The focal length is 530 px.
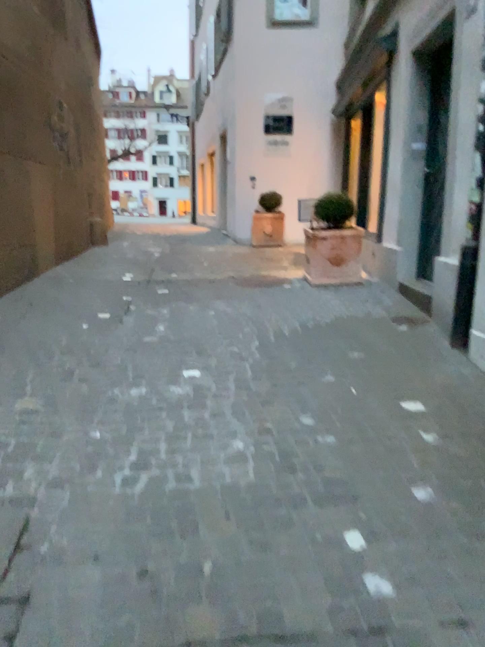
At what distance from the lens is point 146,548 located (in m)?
1.72

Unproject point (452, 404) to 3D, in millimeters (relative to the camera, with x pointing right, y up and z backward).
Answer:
(1088, -454, -2750)

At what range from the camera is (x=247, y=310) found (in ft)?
14.1

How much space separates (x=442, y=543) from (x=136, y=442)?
1320 mm

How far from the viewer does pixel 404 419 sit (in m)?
2.58

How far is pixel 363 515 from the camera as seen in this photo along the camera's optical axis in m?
1.87

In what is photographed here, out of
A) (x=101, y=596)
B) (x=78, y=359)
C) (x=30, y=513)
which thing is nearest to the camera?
(x=101, y=596)

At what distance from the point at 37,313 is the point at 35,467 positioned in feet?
7.54

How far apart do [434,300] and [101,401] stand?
2447 millimetres

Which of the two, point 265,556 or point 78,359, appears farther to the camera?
point 78,359

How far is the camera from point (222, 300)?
461cm

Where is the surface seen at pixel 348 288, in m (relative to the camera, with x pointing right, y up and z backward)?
(0.99, 0.26, -4.91)

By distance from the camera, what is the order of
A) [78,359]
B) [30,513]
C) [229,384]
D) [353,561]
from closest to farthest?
[353,561] < [30,513] < [229,384] < [78,359]

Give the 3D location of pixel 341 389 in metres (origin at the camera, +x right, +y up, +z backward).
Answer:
(0.54, -0.40, -2.91)

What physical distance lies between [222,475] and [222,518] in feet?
0.90

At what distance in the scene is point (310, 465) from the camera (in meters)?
2.19

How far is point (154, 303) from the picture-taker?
4.59 meters

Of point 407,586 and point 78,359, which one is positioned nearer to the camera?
point 407,586

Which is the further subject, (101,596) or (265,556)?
(265,556)

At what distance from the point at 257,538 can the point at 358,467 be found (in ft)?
1.96

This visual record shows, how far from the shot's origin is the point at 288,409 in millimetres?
2693

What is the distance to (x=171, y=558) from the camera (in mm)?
1676

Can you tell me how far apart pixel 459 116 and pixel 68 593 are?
349 cm
